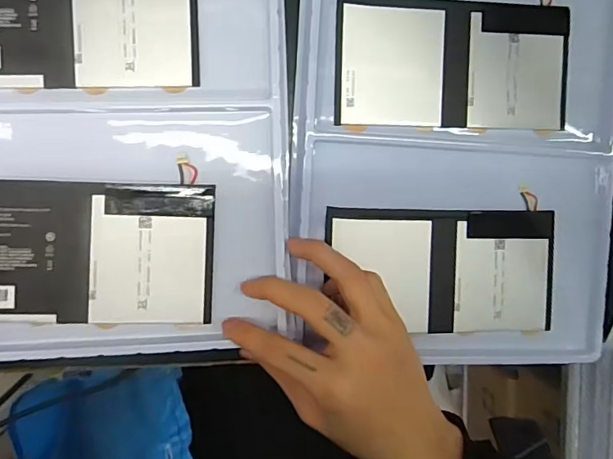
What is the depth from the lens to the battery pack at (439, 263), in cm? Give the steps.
Edge pixels: (326, 240), (553, 243)
Physical size parallel to the image plane ≈ 16.9 cm
Apparent size = √((553 − 326)² + (243 − 240)²) = 227 px
Focal length ≈ 480 px
Depth = focal length × physical size ÷ apparent size = 480 × 16.9 ÷ 227 = 35.7 cm
